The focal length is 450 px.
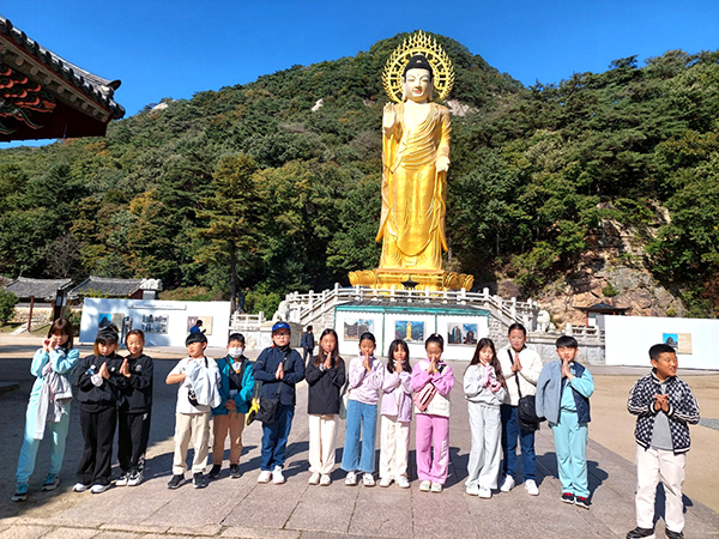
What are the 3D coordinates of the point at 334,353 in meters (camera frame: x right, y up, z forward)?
(-0.21, -0.71, 3.83)

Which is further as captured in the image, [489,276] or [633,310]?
[489,276]

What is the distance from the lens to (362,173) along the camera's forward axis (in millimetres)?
36500

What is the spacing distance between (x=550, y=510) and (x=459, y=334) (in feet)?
33.9

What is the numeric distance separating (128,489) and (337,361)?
1.85 metres

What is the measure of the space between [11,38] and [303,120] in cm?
4950

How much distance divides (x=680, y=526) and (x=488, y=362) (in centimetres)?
157

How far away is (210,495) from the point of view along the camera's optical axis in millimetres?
3375

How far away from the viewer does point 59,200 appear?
3159 cm

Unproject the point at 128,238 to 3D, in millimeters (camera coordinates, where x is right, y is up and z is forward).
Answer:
(-14349, 1901, 28234)

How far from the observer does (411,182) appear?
61.0ft

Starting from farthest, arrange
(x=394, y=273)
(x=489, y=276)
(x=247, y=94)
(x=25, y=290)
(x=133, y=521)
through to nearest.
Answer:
(x=247, y=94) → (x=489, y=276) → (x=25, y=290) → (x=394, y=273) → (x=133, y=521)

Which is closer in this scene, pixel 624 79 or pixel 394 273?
pixel 394 273

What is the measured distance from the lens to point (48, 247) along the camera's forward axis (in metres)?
28.1

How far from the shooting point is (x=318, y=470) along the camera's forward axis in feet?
12.1

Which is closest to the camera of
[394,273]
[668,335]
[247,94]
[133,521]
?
[133,521]

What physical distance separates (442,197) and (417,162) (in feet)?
5.81

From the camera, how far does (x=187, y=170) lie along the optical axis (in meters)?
31.0

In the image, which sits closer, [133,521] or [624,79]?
[133,521]

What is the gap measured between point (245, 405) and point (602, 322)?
48.9 ft

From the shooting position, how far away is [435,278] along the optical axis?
17.7 metres

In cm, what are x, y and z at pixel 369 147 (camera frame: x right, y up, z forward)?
(98, 1170, 4366)

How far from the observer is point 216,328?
46.4 ft
